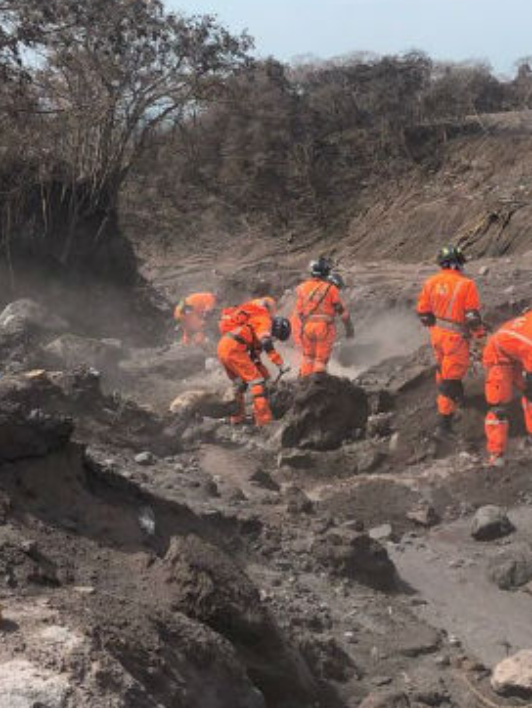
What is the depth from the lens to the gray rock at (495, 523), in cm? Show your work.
Opposite edges: (470, 528), (515, 528)
Actual size across the view ~ 32.6 cm
Size in the image = 515 - 470 = 45 px
Focal length ~ 1140 px
Distance from the camera = focal length * actual size / size in the image = 1140 * 32.6 / 45 = 825.9 cm
